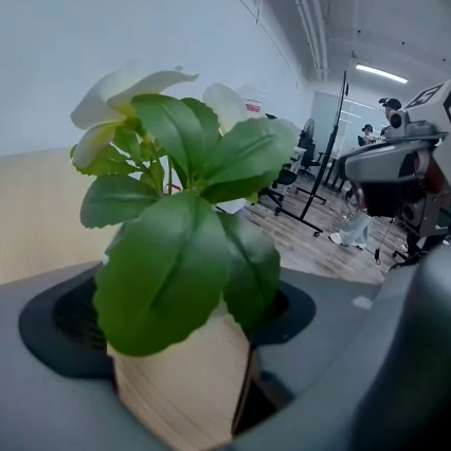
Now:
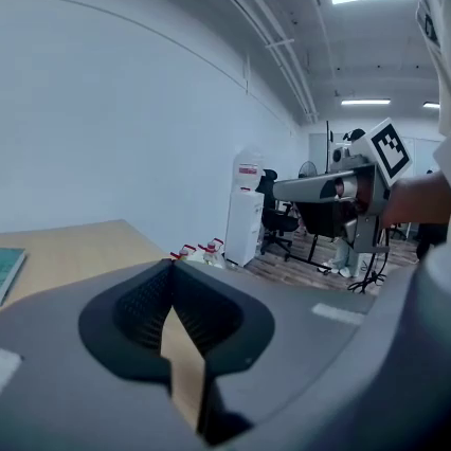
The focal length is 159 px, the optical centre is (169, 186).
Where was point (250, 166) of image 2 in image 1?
[253, 103]
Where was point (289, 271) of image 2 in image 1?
[279, 226]
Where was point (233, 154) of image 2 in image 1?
[236, 85]
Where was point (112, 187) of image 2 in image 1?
[73, 104]
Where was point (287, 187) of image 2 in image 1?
moved
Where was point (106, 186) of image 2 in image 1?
[64, 102]
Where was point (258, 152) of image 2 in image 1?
[265, 89]
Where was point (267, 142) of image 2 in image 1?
[272, 85]
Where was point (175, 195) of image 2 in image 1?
hidden
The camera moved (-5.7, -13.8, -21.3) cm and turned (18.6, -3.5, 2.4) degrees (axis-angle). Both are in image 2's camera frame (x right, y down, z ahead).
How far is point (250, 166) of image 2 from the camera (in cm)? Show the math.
Same point in image 1: (253, 103)
Lens distortion: too large to triangulate
Estimated depth ≈ 154.0 cm
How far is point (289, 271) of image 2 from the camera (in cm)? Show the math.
Same point in image 1: (279, 226)
Lens distortion: too large to triangulate
Estimated depth ≈ 141.6 cm
